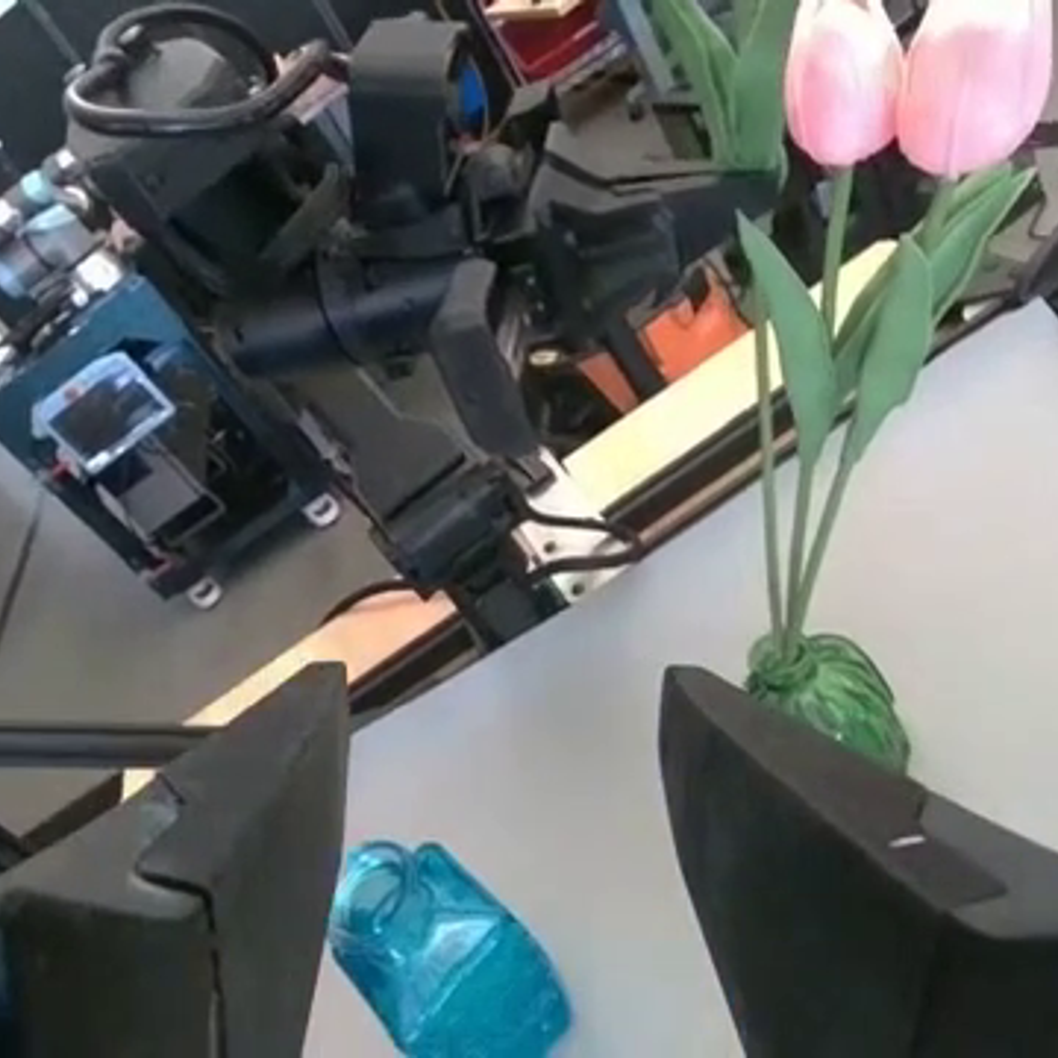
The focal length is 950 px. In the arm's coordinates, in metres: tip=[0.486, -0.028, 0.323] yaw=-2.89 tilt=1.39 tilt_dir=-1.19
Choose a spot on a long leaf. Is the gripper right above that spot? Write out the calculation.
Long leaf: pixel (792, 310)
Where the gripper would land: below the image
Offset right in the image ≈ 0.068 m
Offset up in the image ≈ 0.196 m
Image right, in the arm's axes = (cos(yaw), sin(yaw)) = (cos(-2.89), sin(-2.89)) = (-0.969, -0.249)
Image up, in the arm's axes = (-sin(yaw), cos(yaw)) = (0.249, -0.969)
Move = offset right × image right + offset up × image up = 0.068 × (-0.969, -0.249) + 0.196 × (0.249, -0.969) = (-0.017, -0.207) m
Target = tip + move = (0.486, -0.028) + (-0.017, -0.207) = (0.469, -0.235) m
Distance to move = √((-0.017)² + (-0.207)²) = 0.208 m
Lined up (within 0.02 m)? 0.208 ≥ 0.02, so no
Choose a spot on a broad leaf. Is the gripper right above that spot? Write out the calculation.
Broad leaf: pixel (897, 351)
Where the gripper would land: below the image
Offset right in the image ≈ 0.086 m
Offset up in the image ≈ 0.177 m
Image right, in the arm's axes = (cos(yaw), sin(yaw)) = (cos(-2.89), sin(-2.89)) = (-0.969, -0.249)
Image up, in the arm's axes = (-sin(yaw), cos(yaw)) = (0.249, -0.969)
Move = offset right × image right + offset up × image up = 0.086 × (-0.969, -0.249) + 0.177 × (0.249, -0.969) = (-0.039, -0.193) m
Target = tip + move = (0.486, -0.028) + (-0.039, -0.193) = (0.447, -0.221) m
Distance to move = √((-0.039)² + (-0.193)²) = 0.197 m
Lined up (within 0.02 m)? 0.197 ≥ 0.02, so no
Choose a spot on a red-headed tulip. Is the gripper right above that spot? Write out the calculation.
Red-headed tulip: pixel (977, 86)
Where the gripper would land: below the image
Offset right in the image ≈ 0.123 m
Offset up in the image ≈ 0.164 m
Image right, in the arm's axes = (cos(yaw), sin(yaw)) = (cos(-2.89), sin(-2.89)) = (-0.969, -0.249)
Image up, in the arm's axes = (-sin(yaw), cos(yaw)) = (0.249, -0.969)
Move = offset right × image right + offset up × image up = 0.123 × (-0.969, -0.249) + 0.164 × (0.249, -0.969) = (-0.078, -0.190) m
Target = tip + move = (0.486, -0.028) + (-0.078, -0.190) = (0.408, -0.218) m
Distance to move = √((-0.078)² + (-0.190)²) = 0.205 m
Lined up (within 0.02 m)? 0.205 ≥ 0.02, so no
